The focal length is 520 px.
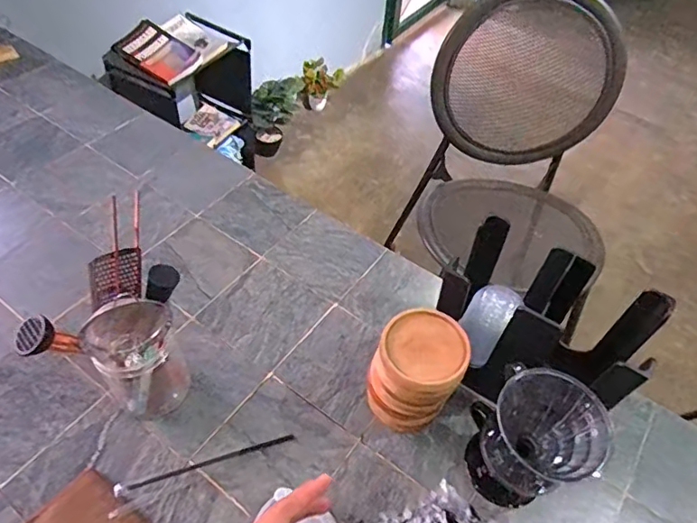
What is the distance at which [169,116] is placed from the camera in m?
1.864

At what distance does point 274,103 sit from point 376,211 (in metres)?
0.729

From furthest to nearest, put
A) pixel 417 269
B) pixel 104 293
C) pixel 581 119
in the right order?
1. pixel 581 119
2. pixel 417 269
3. pixel 104 293

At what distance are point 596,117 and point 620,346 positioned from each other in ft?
2.658

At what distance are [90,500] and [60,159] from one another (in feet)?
2.146

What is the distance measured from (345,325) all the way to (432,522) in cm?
39.5

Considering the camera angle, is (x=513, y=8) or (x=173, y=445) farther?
(x=513, y=8)

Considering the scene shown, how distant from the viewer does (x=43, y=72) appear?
113.9 centimetres

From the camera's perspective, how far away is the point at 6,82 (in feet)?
3.636

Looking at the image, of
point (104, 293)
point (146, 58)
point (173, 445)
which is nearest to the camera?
point (104, 293)

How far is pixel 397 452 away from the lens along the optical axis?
0.650m

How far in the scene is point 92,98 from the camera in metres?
1.086

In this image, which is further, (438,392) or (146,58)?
(146,58)

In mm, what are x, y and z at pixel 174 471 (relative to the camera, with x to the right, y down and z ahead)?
(-207, 250, 613)

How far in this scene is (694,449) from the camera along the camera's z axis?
0.681 meters

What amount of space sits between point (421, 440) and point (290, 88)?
218.3 cm

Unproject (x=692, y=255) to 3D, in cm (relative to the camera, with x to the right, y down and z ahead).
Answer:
(155.1, -2.6, 232.5)

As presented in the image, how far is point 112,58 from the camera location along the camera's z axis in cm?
168.1

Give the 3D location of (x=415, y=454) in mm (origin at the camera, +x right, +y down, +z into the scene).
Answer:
(85, 244, 648)

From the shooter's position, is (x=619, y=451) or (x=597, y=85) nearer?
(x=619, y=451)

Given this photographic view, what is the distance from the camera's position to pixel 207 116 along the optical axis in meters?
2.167

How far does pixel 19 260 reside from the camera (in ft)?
2.697

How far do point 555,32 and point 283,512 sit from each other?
1142mm
